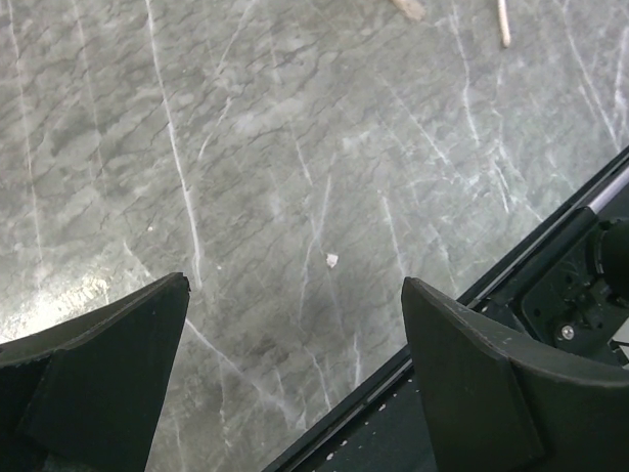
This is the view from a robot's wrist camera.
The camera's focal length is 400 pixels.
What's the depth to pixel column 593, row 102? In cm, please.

35.2 cm

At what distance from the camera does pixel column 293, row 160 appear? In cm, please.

25.9 cm

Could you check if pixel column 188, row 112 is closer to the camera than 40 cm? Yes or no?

yes

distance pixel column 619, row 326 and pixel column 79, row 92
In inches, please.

15.7 in

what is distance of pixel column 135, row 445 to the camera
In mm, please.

106 mm

